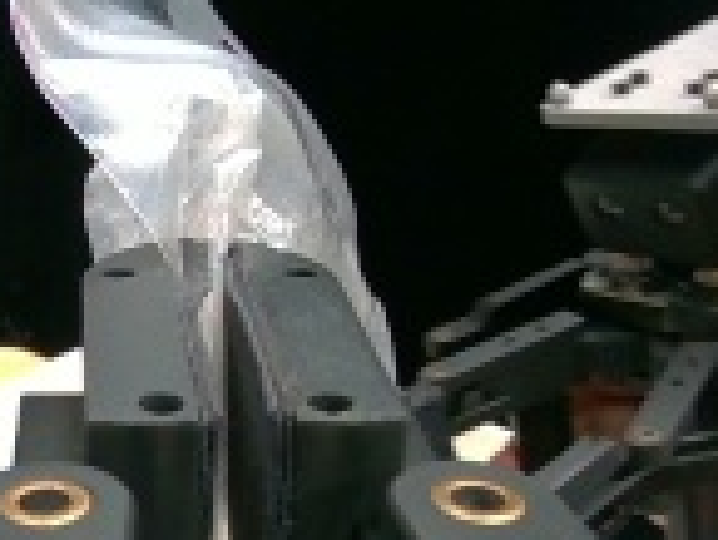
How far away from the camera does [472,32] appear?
3.575 feet

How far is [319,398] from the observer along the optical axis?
87mm

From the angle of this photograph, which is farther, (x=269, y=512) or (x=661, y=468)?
(x=661, y=468)

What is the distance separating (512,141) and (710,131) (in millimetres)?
780

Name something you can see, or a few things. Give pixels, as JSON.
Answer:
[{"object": "clear bag", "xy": [141, 17]}]

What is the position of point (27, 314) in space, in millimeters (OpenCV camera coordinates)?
(-497, 64, 1566)

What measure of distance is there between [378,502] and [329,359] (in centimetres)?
1.4

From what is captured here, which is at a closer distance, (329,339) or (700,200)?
(329,339)

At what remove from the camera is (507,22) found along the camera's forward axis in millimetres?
1080

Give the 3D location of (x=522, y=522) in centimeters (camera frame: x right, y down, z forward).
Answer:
(1.1, 1.8, 7.8)

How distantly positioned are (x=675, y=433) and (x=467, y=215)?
0.845m

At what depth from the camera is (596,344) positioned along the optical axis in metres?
0.325

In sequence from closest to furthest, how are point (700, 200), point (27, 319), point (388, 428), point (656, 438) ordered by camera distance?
point (388, 428) → point (656, 438) → point (700, 200) → point (27, 319)

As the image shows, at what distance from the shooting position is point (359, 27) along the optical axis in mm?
1124

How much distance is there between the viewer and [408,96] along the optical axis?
1.115m

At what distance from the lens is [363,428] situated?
0.276 ft

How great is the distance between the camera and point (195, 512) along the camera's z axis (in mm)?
88
